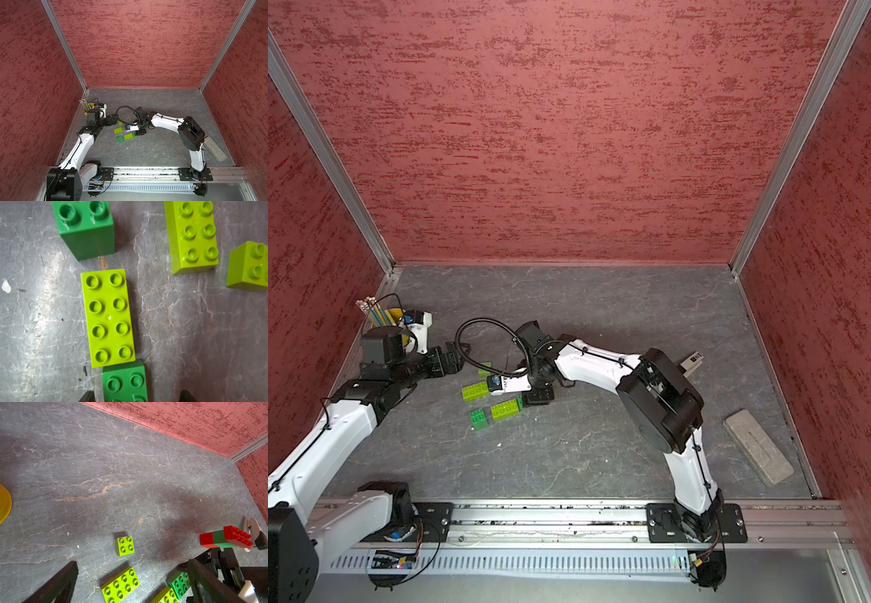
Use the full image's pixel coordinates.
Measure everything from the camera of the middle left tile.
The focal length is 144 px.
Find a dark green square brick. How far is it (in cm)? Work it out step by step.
Location: (84, 219)
Edge pixels: (57, 229), (112, 216)
Size in pixels = sqrt((112 - 57)^2 + (229 - 216)^2) = 57 px
True size: about 3.2 cm
Depth = focal length * true size / size in pixels = 144 * 3.2 / 57 = 8.1 cm
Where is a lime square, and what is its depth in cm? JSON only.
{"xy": [256, 266], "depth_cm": 11.2}
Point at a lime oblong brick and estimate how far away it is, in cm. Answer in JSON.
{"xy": [108, 317], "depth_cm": 10.4}
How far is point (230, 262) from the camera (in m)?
0.13
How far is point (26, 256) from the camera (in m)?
0.11
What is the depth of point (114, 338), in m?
0.10
